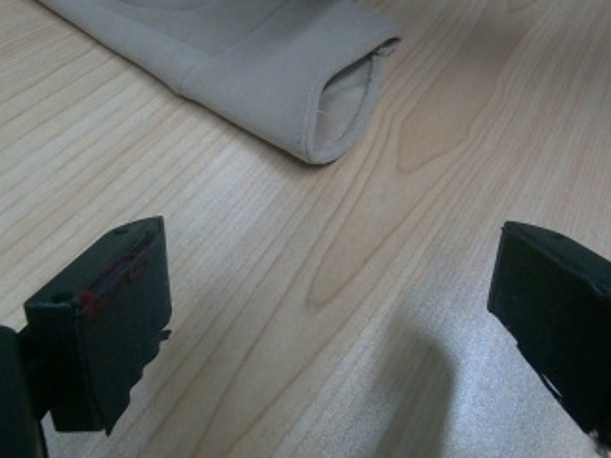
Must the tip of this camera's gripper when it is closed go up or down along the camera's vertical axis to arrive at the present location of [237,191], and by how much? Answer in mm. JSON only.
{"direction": "up", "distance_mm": 19}

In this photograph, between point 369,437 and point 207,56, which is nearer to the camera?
point 369,437

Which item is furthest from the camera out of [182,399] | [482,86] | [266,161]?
[482,86]

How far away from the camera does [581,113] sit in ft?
0.556

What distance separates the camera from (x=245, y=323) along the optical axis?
0.360ft

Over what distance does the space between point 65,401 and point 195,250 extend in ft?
0.197

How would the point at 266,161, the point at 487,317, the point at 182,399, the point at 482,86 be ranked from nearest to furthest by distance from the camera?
the point at 182,399
the point at 487,317
the point at 266,161
the point at 482,86

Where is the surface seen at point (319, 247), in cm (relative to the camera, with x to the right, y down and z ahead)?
(0.4, 0.5, 12.4)

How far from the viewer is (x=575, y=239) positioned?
5.37 inches

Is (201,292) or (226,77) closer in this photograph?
(201,292)

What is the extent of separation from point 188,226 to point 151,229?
0.040 m

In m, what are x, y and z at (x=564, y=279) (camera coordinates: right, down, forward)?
(0.046, 0.009, 0.074)

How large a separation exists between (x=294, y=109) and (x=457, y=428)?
0.104 m

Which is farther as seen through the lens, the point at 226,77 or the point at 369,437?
the point at 226,77

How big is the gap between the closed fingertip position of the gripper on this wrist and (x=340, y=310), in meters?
0.015

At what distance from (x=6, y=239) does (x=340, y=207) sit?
98mm

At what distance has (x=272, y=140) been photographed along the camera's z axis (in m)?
0.138

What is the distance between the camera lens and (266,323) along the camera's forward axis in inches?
4.34

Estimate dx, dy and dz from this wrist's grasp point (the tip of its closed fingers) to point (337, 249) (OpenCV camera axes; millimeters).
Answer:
(3, -2, 11)

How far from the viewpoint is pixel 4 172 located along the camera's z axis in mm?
126

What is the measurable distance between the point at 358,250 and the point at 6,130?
12.2 centimetres

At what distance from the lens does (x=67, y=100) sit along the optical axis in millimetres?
144

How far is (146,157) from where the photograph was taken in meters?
0.135

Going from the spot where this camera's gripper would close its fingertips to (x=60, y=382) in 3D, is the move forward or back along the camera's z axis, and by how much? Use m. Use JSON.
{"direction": "back", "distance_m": 0.052}

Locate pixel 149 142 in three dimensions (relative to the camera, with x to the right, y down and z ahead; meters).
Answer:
(-0.053, -0.029, 0.138)

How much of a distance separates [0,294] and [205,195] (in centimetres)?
6.1

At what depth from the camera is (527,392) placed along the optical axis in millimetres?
109
